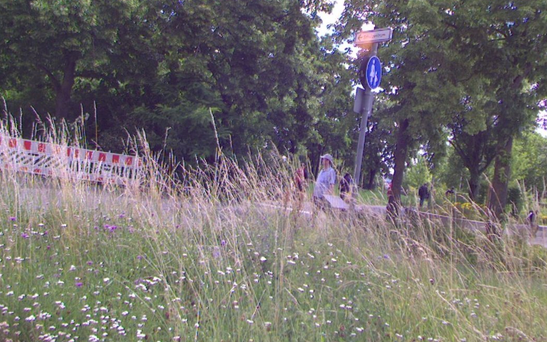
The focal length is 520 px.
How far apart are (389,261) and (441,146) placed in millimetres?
12249

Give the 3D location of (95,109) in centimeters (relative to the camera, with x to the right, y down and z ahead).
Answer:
(-708, -240, 2085)

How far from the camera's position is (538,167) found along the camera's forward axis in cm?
7409

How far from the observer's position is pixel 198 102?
1786 cm

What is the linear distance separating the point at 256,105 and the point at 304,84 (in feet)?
6.47

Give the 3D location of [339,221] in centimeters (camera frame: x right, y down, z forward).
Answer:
(76, 55, 588)

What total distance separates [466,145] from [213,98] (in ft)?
47.7

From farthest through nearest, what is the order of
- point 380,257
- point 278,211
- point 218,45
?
1. point 218,45
2. point 380,257
3. point 278,211

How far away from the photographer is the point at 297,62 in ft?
62.0

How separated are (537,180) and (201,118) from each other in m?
70.8

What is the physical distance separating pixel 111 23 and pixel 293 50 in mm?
6588

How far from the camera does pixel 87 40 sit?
1554cm

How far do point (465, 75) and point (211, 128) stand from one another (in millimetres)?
8064

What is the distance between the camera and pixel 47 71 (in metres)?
18.5

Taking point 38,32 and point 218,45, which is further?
point 218,45

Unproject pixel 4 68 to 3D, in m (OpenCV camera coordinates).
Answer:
(-10.74, -3.93, 20.94)

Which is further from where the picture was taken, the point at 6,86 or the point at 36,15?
the point at 6,86

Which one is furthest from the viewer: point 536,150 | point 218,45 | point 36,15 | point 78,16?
point 536,150

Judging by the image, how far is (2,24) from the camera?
16133mm

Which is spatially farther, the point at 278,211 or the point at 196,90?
the point at 196,90

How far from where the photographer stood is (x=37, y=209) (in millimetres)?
4929

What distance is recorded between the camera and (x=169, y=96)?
17.4m

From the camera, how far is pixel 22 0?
15688 millimetres
